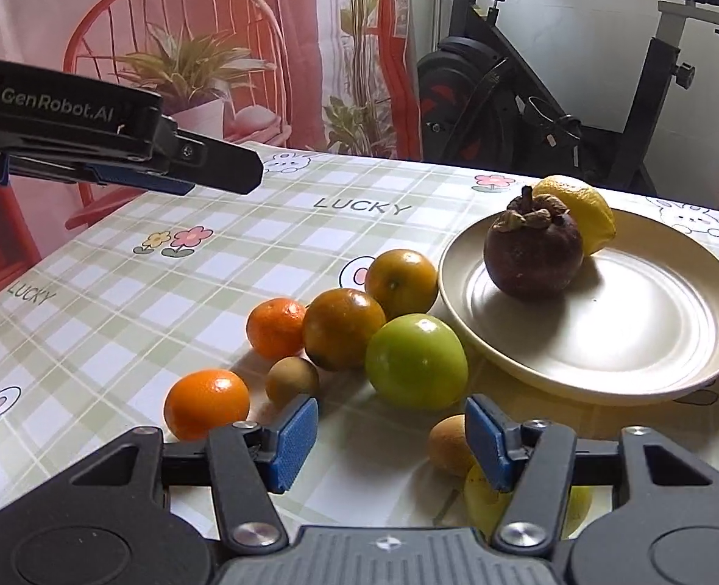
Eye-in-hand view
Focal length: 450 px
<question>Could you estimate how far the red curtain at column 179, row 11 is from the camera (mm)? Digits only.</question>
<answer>596</answer>
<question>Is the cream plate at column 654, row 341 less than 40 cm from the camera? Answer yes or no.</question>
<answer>yes</answer>
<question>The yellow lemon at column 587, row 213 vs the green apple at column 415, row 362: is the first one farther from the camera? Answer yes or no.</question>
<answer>yes</answer>
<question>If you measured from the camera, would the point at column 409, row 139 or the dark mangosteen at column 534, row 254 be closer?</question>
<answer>dark mangosteen at column 534, row 254</answer>
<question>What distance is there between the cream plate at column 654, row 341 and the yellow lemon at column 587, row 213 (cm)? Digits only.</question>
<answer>9.3</answer>
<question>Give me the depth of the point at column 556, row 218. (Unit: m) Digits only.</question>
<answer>0.233</answer>
